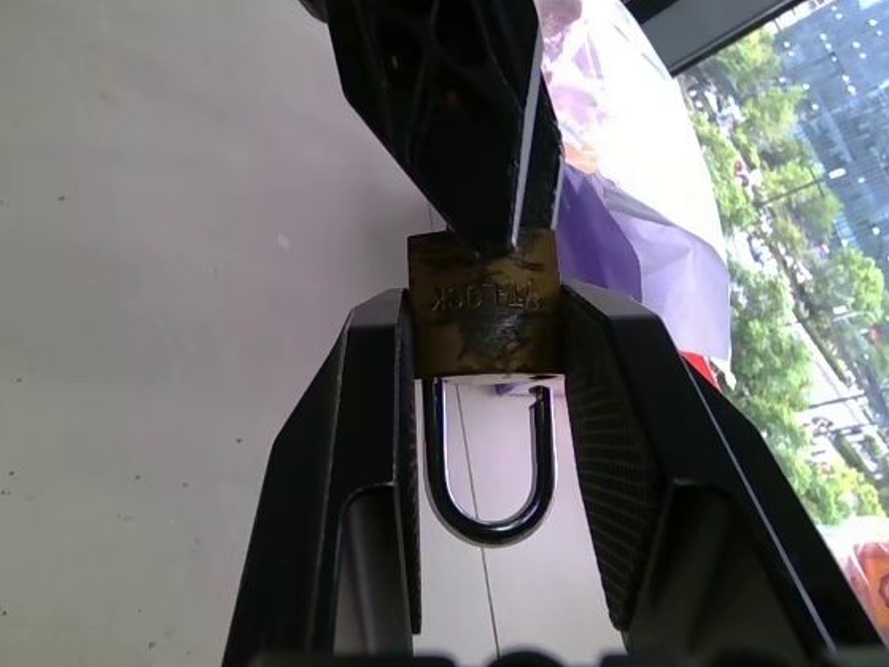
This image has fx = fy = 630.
In this picture, how far from the camera is the brass padlock at pixel (x=485, y=312)? Give it in millimeters.
94mm

What's the brass padlock at pixel (x=485, y=312)'s width? Give it in millimeters.
22mm

